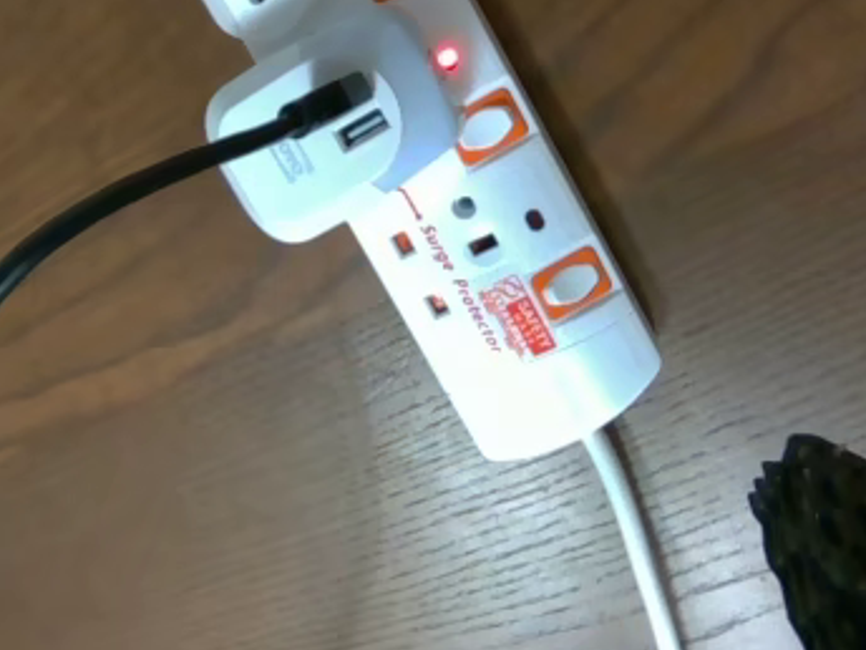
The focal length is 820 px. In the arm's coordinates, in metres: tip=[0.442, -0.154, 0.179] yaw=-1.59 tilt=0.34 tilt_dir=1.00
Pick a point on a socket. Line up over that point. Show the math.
Socket: at (497, 228)
Going straight down, the gripper lands at: (488, 221)
Gap right in the image ≈ 0.003 m
Gap up in the image ≈ -0.002 m
Image right, in the arm's axes = (cos(yaw), sin(yaw)) = (cos(-1.59), sin(-1.59)) = (-0.019, -1.000)
Image up, in the arm's axes = (-sin(yaw), cos(yaw)) = (1.000, -0.019)
Move = gap right × image right + gap up × image up = 0.003 × (-0.019, -1.000) + (-0.002) × (1.000, -0.019) = (-0.002, -0.003) m
Target = tip + move = (0.442, -0.154) + (-0.002, -0.003) = (0.440, -0.157) m
Length of the move = √((-0.002)² + (-0.003)²) = 0.004 m
Lined up before the move (within 0.02 m)? 0.004 < 0.02, so yes
